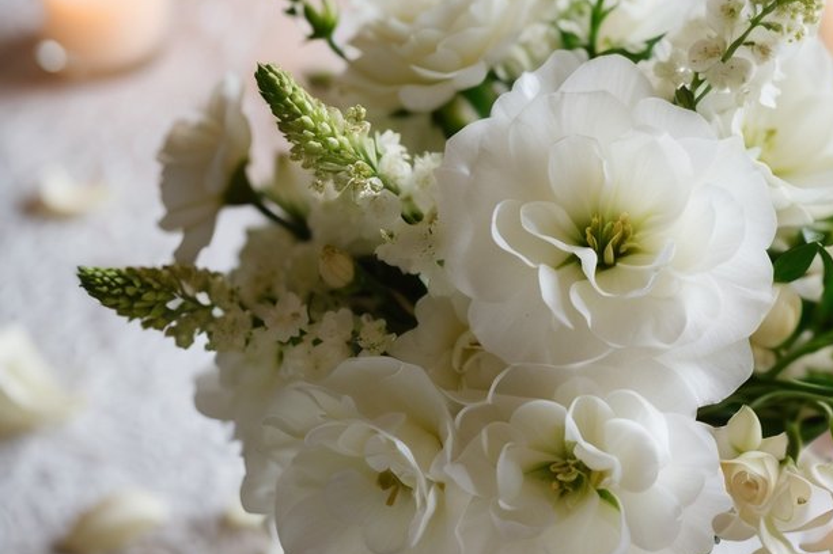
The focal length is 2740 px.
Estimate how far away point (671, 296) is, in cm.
66.6
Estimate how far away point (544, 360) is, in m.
0.67
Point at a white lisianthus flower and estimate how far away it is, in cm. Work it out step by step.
Pixel: (608, 232)
Edges: (476, 124), (750, 357)
Span in the image = sqrt((750 - 476)^2 + (357 - 124)^2) = 360 px
Actual span ≈ 8.9 cm
Depth = focal length * actual span / span in the image = 2740 * 8.9 / 360 = 67.7 cm
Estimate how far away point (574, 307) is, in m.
0.66
